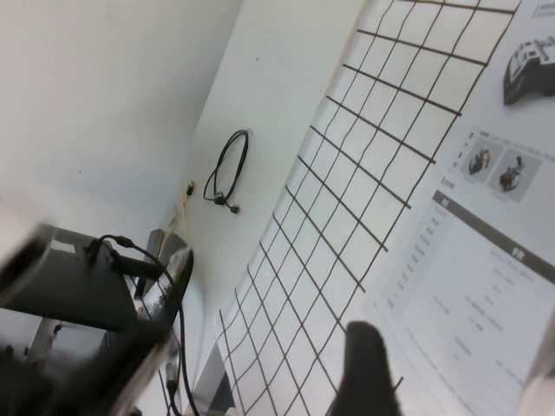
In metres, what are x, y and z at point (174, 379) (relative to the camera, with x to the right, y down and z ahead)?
(-0.151, 0.238, 0.788)

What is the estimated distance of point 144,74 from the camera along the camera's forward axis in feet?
3.882

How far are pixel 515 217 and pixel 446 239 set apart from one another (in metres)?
0.058

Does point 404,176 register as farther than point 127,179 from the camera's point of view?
No

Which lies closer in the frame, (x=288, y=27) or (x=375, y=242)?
(x=375, y=242)

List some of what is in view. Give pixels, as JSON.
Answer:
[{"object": "coiled black cable", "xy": [227, 169]}]

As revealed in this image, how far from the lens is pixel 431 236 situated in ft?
1.298

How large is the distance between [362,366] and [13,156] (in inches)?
48.50

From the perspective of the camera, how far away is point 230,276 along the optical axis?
0.738 metres

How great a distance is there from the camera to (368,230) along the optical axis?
0.485 meters

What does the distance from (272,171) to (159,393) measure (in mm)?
401

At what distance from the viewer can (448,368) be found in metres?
0.334

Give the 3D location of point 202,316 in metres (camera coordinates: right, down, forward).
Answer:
(-0.109, 0.145, 0.784)

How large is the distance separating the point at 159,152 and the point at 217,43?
290 millimetres

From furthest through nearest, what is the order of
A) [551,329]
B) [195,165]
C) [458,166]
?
1. [195,165]
2. [458,166]
3. [551,329]

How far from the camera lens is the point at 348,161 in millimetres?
558

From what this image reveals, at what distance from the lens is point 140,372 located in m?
0.237

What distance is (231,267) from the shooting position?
74.8 cm
